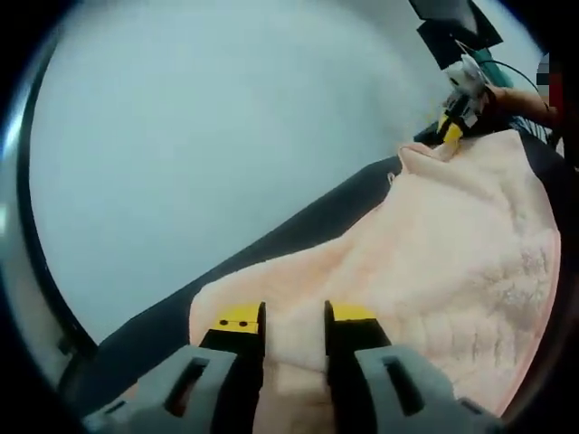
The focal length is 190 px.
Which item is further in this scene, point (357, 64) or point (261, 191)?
point (357, 64)

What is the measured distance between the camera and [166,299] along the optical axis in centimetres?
35.4

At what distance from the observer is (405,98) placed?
114.5 centimetres

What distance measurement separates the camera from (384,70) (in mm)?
1023

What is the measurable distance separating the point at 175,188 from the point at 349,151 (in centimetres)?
63.8

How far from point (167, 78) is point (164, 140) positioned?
22.5 cm

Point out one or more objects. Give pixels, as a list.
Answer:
- black table [298, 221]

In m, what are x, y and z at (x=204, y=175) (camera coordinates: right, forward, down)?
(-0.229, 0.439, -0.103)

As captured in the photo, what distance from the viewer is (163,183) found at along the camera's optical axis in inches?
15.06

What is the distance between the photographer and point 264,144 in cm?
52.9

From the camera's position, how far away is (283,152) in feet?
1.84

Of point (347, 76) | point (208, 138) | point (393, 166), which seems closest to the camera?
point (208, 138)

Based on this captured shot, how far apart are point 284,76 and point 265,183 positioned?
0.43m

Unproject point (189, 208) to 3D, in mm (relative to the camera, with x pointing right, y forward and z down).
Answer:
(-257, 419, -20)

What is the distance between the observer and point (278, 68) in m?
0.56

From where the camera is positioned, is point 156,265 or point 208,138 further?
point 208,138

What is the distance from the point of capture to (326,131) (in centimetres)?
66.0

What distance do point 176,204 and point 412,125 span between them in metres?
1.56
